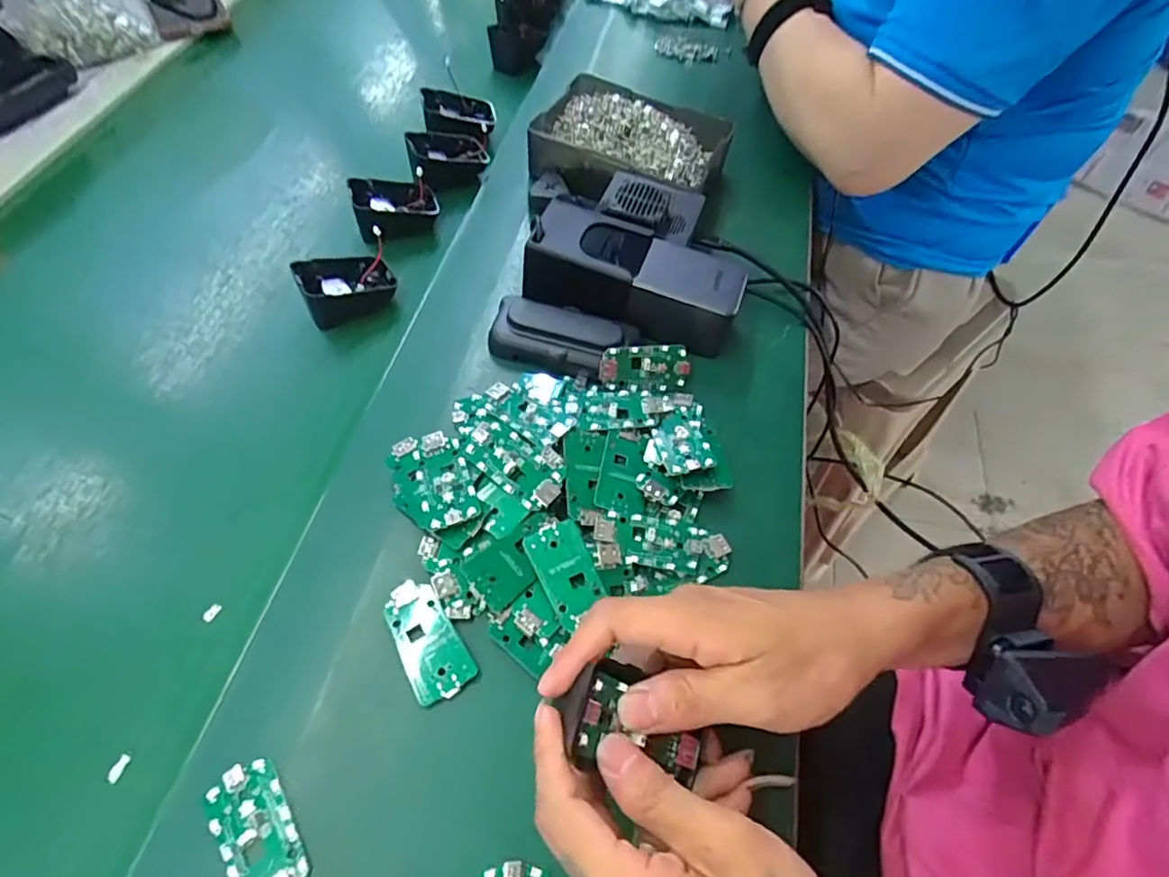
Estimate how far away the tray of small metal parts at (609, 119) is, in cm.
54.7
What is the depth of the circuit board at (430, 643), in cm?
32.6
